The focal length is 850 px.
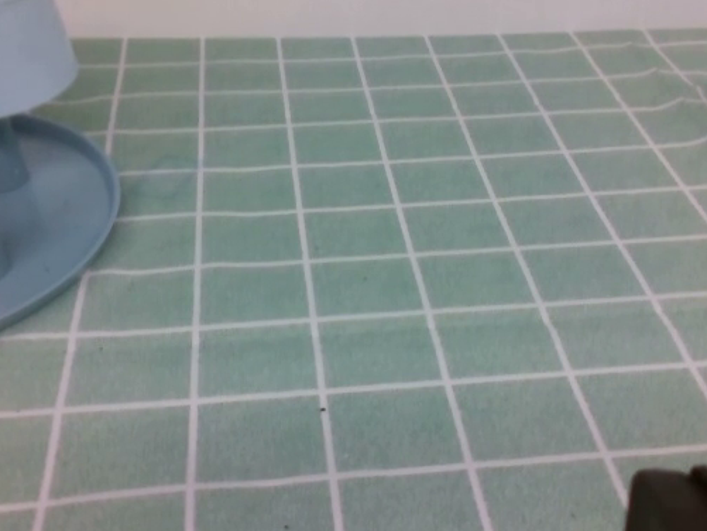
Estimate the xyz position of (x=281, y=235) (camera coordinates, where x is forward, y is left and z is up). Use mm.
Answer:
(331, 28, 12)

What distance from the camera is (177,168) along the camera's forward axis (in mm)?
363

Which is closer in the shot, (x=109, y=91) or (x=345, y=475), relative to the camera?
(x=345, y=475)

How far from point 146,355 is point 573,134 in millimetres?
222

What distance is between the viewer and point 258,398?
270 millimetres

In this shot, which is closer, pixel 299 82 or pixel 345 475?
pixel 345 475

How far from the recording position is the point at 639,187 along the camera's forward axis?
14.37 inches

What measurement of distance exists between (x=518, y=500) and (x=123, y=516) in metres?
0.112

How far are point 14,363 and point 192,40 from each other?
0.766ft

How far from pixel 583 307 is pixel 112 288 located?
0.169m

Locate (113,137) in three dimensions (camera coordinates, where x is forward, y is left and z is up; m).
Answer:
(0.379, 0.106, 0.056)

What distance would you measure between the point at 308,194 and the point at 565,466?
156 millimetres

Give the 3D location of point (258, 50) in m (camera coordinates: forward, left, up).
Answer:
(0.447, 0.049, 0.112)

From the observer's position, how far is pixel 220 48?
447mm

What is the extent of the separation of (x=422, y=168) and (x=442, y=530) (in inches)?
6.95

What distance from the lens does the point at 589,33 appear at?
1.556 feet

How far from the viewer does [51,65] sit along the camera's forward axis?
305 millimetres

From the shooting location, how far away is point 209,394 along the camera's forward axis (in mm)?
270

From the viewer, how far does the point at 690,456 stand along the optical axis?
0.259m

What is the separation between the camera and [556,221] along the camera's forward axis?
0.345 m

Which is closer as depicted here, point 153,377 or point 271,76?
point 153,377
